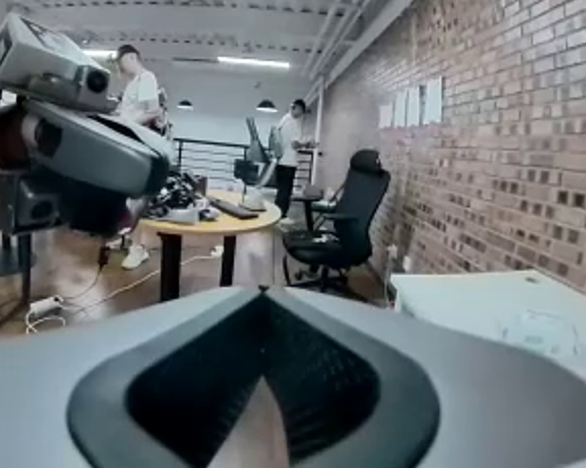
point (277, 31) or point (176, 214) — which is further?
point (277, 31)

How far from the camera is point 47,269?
1948 millimetres

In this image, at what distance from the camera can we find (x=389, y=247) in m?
2.472

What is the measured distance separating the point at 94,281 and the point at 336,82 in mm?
4413

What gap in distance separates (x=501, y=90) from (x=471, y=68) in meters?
0.290

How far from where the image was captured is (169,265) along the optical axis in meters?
1.490

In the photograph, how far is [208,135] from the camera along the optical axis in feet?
15.668

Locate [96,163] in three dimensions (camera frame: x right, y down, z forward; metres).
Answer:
(-0.096, -0.030, 0.130)

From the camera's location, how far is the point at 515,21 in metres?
0.952

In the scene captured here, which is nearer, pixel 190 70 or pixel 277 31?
pixel 277 31

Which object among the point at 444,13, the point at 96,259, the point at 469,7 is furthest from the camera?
the point at 96,259

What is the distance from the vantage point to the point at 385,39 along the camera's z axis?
97.26 inches

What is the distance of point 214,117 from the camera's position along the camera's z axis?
15.250 ft

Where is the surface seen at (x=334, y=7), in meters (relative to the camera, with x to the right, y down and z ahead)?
(0.468, -2.161, 2.431)

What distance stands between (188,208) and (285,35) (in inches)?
136.10

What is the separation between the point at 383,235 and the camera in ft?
8.576

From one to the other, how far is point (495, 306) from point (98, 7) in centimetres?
544.7

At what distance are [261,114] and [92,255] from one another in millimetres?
3441

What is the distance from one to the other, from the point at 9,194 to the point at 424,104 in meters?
2.179

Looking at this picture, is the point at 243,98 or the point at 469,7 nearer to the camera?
the point at 469,7

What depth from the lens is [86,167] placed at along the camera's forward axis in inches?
5.16

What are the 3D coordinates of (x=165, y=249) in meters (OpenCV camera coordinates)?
(-0.617, 0.095, 1.461)

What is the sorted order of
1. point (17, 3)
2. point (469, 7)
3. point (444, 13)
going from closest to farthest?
point (469, 7) < point (444, 13) < point (17, 3)
